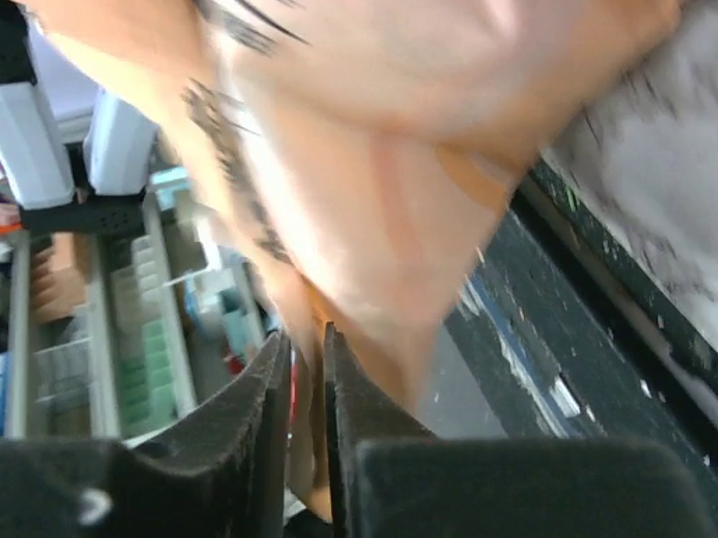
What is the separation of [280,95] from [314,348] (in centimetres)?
6.3

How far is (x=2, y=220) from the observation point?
7.390 feet

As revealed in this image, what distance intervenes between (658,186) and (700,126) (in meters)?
0.022

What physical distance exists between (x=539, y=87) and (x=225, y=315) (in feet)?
7.353

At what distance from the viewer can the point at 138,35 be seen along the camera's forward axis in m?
0.124

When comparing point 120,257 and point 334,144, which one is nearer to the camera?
point 334,144

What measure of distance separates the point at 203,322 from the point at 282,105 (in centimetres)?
226.5

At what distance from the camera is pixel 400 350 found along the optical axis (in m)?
0.143

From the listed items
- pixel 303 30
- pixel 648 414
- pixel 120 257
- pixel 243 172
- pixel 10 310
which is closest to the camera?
pixel 303 30

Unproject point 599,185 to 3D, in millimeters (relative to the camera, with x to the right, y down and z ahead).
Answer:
(76, -27, 176)

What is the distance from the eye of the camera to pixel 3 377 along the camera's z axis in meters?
2.074

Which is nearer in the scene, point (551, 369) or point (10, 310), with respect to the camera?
point (551, 369)

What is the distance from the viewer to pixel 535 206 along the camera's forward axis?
233 mm

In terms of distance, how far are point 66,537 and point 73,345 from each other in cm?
248.2

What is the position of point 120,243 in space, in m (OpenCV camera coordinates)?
(-1.194, -0.126, 2.685)

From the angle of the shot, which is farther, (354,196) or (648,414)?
(648,414)

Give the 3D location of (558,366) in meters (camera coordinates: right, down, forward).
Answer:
(0.084, 0.041, 0.235)

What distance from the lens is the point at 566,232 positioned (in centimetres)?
22.3

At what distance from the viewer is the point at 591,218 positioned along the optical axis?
8.19 inches

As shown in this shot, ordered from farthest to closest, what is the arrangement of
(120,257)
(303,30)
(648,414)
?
(120,257)
(648,414)
(303,30)

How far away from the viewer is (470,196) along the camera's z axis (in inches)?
5.79

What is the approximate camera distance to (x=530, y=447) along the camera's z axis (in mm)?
34

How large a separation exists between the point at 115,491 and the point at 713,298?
155 millimetres
